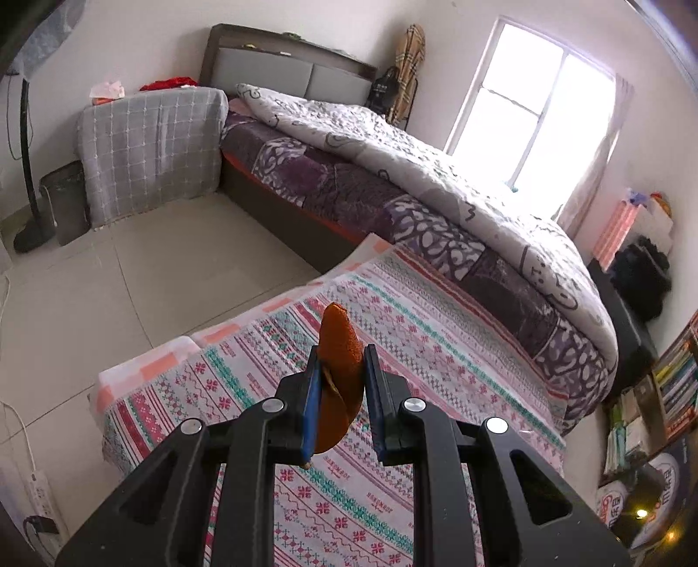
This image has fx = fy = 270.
Is point <432, 333> less than 61 cm from the camera?
(A) Yes (B) No
(A)
Is point <476, 148> less than 90 cm from the camera?
(A) Yes (B) No
(B)
Is point <276, 496> less than 10 cm from the camera?
(A) Yes (B) No
(B)
Is point <407, 135> less than 400 cm from the camera?
(A) No (B) Yes
(B)
Is point <456, 113> less than 400 cm from the camera?
(A) No (B) Yes
(B)
Is point <419, 377> less than 20 cm from the camera?
(A) No (B) Yes
(A)
I'm checking: point <142, 428> further than 10 cm from the camera?
(A) Yes (B) No
(A)
